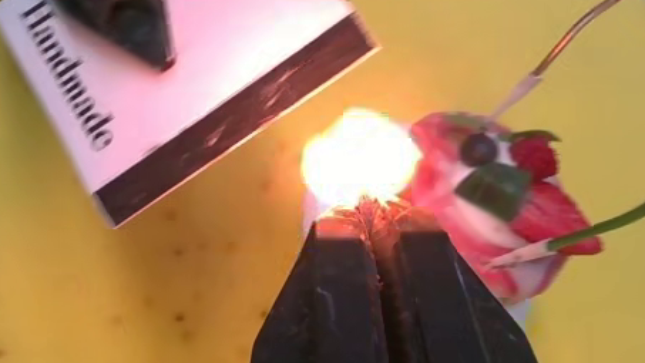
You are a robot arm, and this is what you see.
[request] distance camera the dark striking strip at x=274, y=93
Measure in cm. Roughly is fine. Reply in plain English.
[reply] The distance between the lens and the dark striking strip at x=274, y=93 is 14 cm.
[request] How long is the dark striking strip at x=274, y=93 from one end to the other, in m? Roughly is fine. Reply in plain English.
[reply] The longest side of the dark striking strip at x=274, y=93 is approximately 0.08 m.
